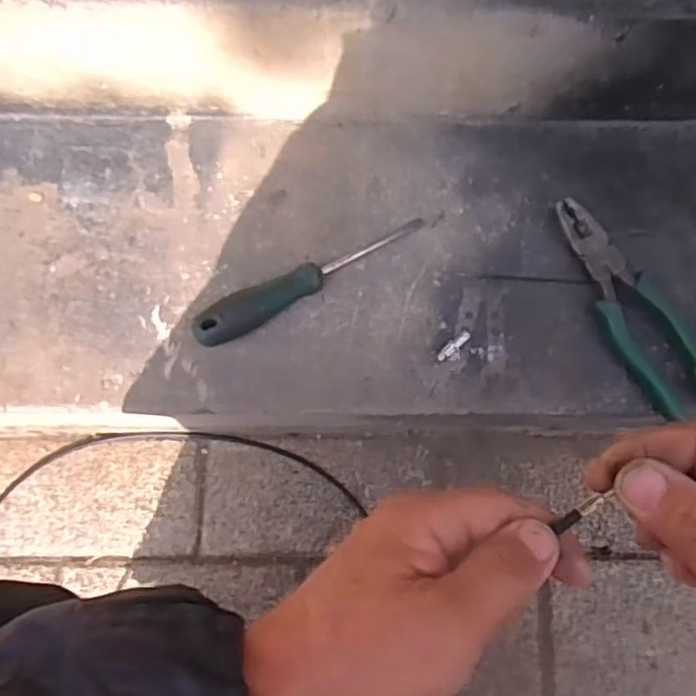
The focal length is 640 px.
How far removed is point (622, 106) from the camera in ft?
1.761

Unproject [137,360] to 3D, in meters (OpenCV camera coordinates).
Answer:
(-0.171, 0.010, 0.520)

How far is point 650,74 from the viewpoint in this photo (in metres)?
0.497

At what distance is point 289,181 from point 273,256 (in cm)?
6.9

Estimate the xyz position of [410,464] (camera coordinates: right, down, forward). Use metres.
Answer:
(0.067, 0.124, 0.681)

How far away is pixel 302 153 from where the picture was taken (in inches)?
21.82

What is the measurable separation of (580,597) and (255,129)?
0.561 meters

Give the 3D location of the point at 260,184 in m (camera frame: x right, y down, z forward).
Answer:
(-0.074, -0.139, 0.550)

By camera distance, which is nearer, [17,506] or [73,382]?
[73,382]

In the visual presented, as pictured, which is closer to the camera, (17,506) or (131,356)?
(131,356)

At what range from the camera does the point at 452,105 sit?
21.37 inches

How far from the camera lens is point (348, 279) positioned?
21.09 inches

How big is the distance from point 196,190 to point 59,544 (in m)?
0.401

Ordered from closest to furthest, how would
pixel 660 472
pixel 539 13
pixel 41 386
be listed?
pixel 660 472, pixel 539 13, pixel 41 386

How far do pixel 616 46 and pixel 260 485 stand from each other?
51.4cm

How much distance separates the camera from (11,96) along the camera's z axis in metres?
0.527

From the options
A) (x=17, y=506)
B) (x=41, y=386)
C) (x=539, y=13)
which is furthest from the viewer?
(x=17, y=506)

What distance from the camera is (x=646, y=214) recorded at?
0.553 meters

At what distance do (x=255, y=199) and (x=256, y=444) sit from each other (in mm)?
271

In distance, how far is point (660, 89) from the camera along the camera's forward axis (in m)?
0.515

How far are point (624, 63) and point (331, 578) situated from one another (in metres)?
0.441

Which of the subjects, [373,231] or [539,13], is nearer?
[539,13]

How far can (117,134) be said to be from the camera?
0.551 metres
